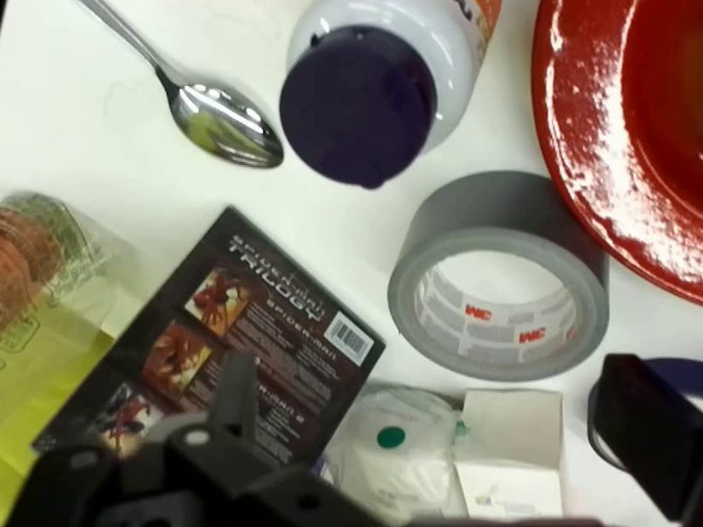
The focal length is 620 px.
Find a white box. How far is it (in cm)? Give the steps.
Location: (510, 451)
Endpoints: (455, 455), (562, 453)
Span in the image = √((562 - 455)² + (455 - 453)²) = 107 px
True span ≈ 6.1 cm
Distance = focal length · true span / span in the image = 620 · 6.1 / 107 = 35.3 cm
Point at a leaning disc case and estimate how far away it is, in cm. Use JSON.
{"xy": [254, 339], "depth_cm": 37.0}
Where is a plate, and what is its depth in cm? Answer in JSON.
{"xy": [585, 128], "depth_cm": 25.3}
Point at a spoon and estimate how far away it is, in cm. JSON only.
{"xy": [224, 122], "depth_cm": 33.5}
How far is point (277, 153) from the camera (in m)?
0.341
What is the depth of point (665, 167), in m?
0.261
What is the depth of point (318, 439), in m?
0.382
